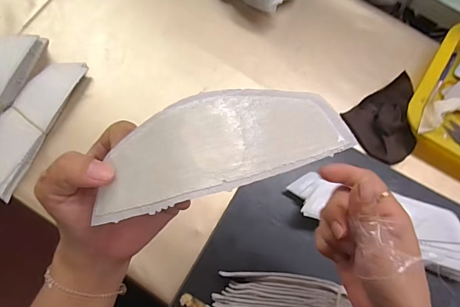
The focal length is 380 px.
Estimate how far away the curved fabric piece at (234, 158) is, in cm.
23.8
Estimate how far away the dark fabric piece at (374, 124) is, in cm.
52.6
